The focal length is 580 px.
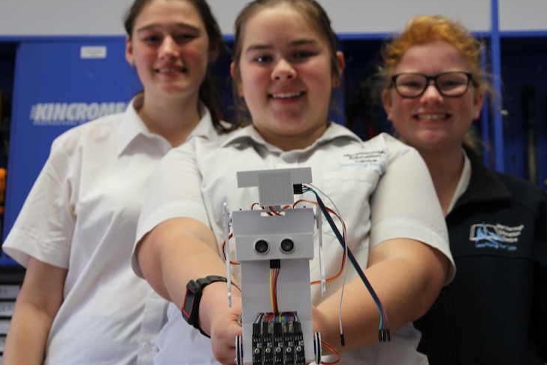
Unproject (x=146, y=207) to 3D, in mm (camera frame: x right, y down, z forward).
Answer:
(-249, 49, 1143)

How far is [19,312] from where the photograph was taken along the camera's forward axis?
150 cm

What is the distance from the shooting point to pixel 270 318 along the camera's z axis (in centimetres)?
74

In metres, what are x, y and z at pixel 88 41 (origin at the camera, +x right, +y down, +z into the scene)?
(-0.80, -0.61, 2.51)

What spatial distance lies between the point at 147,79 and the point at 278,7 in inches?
21.5

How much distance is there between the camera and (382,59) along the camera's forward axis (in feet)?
7.30

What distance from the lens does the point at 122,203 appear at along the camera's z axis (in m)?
1.51

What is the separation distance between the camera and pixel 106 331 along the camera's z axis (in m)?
1.45

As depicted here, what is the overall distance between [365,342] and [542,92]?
2.33m

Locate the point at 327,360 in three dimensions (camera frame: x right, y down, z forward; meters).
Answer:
(0.09, 0.30, 0.96)

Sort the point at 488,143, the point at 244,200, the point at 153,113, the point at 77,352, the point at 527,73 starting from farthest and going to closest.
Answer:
the point at 527,73, the point at 488,143, the point at 153,113, the point at 77,352, the point at 244,200

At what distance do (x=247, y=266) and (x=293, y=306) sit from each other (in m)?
0.08

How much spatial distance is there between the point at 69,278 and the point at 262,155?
0.67 meters

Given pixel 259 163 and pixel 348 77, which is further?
pixel 348 77

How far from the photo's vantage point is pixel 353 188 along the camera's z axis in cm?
109

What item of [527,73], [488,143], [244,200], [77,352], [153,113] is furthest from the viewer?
[527,73]

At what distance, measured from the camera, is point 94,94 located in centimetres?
248

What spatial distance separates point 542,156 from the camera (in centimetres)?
272

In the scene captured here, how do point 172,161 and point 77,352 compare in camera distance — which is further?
point 77,352

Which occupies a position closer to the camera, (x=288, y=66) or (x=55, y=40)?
(x=288, y=66)

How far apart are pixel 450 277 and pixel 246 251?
0.51 meters

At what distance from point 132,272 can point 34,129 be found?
1.23m

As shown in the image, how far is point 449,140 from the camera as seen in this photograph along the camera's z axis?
169 cm
